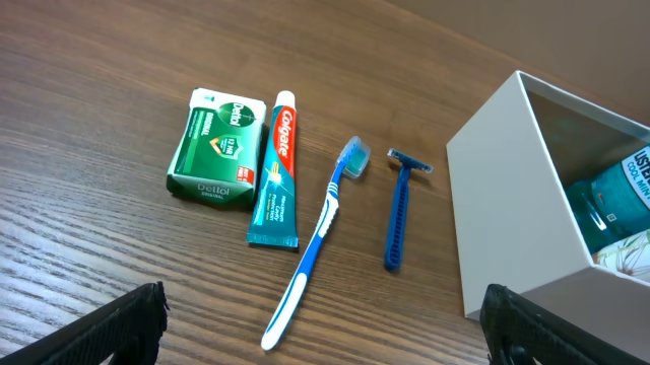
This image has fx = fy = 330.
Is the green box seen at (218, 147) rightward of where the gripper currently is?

no

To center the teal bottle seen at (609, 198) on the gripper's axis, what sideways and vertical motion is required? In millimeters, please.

right: 264 mm; down: 74 mm

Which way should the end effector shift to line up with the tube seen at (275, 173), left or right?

left

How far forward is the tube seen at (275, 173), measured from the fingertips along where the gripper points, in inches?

5.9 in

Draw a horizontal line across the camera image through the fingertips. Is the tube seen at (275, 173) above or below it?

above

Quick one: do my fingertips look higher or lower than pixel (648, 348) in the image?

higher

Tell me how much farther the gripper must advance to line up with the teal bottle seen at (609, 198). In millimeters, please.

198 mm

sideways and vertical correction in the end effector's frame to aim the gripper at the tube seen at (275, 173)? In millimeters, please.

left: 37 mm; down: 28 mm

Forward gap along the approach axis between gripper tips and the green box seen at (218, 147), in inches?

5.5 in

